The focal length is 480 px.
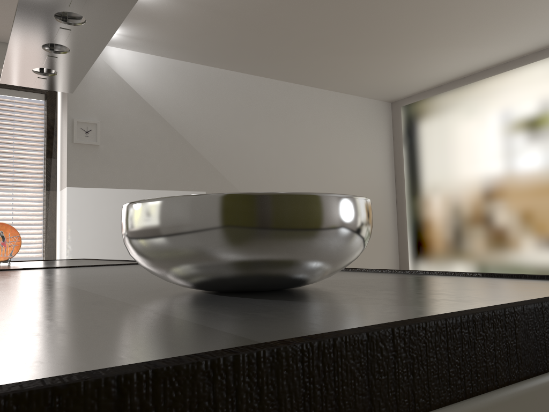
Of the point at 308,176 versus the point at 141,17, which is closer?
the point at 141,17

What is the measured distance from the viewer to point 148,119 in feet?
12.5

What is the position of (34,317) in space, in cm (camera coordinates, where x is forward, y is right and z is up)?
(39, -20, -9)

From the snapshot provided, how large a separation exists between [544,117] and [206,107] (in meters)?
2.83

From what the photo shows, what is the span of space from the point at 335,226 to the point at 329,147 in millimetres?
4413

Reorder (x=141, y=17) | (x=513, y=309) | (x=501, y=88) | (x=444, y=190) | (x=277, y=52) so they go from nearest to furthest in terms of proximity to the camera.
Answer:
(x=513, y=309) < (x=141, y=17) < (x=277, y=52) < (x=501, y=88) < (x=444, y=190)

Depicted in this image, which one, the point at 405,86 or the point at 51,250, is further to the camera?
the point at 405,86

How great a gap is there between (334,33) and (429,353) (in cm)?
358

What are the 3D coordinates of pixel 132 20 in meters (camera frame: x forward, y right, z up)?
(3.27, -0.98, 1.28)

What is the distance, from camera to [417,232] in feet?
16.5

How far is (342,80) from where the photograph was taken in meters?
4.60

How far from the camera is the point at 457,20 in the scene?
341cm

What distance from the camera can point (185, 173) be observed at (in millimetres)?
3938

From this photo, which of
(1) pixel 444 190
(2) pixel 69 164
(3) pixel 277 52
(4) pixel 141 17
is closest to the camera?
(4) pixel 141 17

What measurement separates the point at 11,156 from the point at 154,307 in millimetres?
3621

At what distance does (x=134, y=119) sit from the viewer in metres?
3.74

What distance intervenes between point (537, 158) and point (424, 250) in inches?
56.3

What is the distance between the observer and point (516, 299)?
1.38ft

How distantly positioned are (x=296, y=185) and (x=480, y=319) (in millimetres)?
4249

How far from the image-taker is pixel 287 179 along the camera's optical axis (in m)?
4.51

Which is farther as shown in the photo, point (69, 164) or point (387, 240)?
point (387, 240)

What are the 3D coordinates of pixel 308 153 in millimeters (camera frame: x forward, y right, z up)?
(4675, 335, 514)

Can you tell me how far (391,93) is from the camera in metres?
5.05
